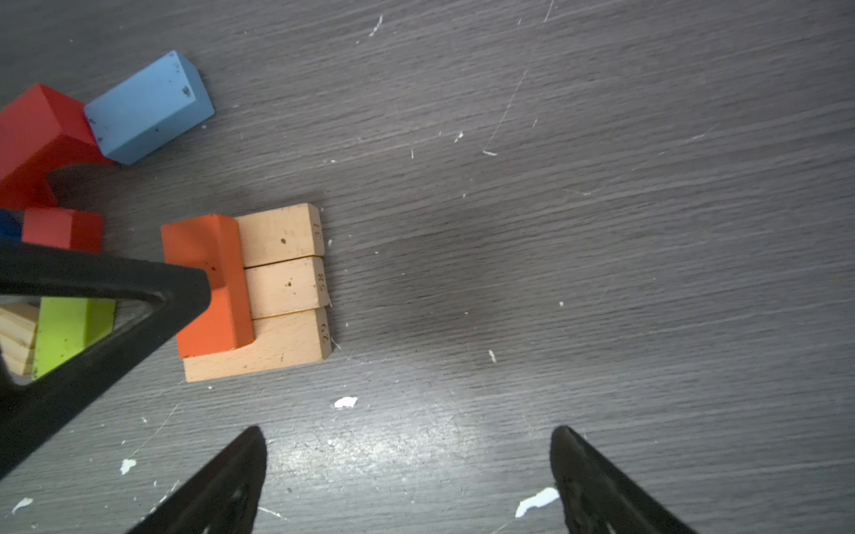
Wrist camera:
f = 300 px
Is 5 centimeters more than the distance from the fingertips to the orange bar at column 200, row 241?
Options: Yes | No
No
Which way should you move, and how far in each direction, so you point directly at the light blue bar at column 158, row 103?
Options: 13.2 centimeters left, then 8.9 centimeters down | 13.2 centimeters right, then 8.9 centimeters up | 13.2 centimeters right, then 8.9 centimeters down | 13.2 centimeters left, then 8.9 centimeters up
13.2 centimeters left, then 8.9 centimeters up
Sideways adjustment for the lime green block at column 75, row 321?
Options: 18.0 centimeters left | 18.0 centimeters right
18.0 centimeters left
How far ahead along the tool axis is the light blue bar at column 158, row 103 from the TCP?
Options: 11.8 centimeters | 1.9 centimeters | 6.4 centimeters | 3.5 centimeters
11.8 centimeters
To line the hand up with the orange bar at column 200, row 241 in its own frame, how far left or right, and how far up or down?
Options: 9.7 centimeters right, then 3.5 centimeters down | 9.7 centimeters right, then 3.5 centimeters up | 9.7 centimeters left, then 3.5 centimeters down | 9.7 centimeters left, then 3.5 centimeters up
9.7 centimeters left, then 3.5 centimeters up
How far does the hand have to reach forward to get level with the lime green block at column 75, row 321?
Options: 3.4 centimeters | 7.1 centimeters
7.1 centimeters
